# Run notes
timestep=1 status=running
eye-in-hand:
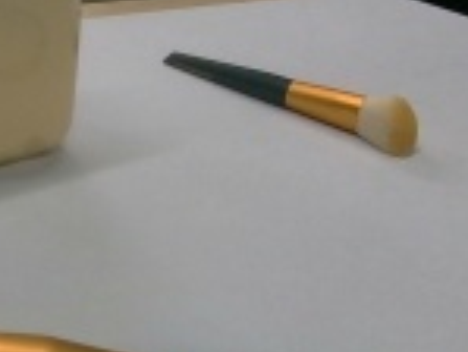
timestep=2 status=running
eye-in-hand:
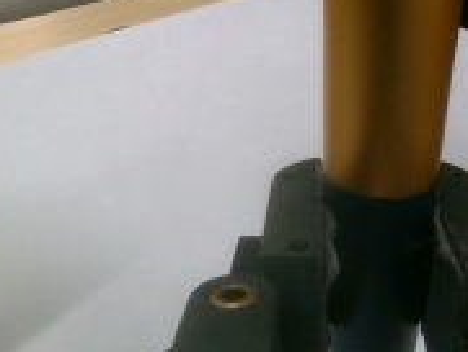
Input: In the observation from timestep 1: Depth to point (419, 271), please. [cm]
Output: 30 cm
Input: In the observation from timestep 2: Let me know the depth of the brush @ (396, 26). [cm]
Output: 7 cm
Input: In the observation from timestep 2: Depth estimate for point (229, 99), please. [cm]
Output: 40 cm
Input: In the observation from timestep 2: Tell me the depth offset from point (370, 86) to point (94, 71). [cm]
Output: 34 cm
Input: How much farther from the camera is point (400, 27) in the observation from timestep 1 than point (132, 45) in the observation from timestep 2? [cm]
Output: 20 cm
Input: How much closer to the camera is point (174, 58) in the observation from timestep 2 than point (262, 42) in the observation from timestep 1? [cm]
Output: 11 cm
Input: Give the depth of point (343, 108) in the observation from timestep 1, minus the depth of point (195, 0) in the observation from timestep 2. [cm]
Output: -18 cm
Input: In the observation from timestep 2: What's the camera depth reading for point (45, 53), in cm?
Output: 43 cm
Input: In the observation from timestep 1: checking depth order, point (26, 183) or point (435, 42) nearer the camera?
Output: Point (26, 183)
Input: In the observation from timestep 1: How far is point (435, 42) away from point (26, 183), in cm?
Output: 43 cm
